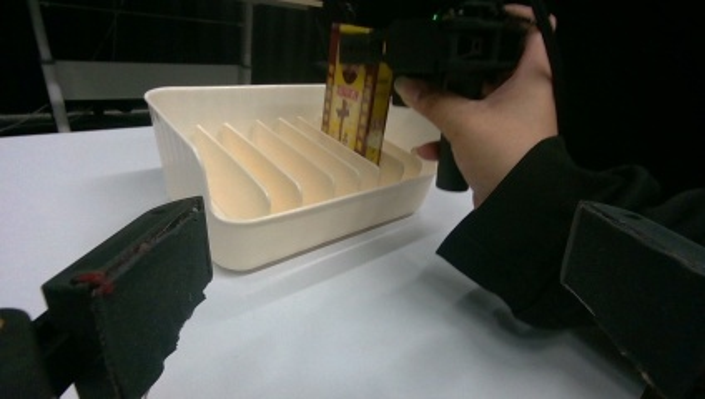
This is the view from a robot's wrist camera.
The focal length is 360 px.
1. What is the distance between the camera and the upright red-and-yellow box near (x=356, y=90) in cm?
The scene depth at the upright red-and-yellow box near (x=356, y=90) is 30.2cm.
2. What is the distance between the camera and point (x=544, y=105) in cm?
The scene depth at point (x=544, y=105) is 21.4cm.
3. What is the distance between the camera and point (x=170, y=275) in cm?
The scene depth at point (x=170, y=275) is 7.0cm.
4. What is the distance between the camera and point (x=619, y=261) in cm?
The scene depth at point (x=619, y=261) is 7.3cm.
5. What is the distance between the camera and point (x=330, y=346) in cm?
The scene depth at point (x=330, y=346) is 21.7cm.
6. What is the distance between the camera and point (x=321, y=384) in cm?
The scene depth at point (x=321, y=384) is 19.6cm.
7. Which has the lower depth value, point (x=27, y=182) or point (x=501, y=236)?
From the camera's viewpoint, the closer of point (x=27, y=182) and point (x=501, y=236) is point (x=501, y=236).
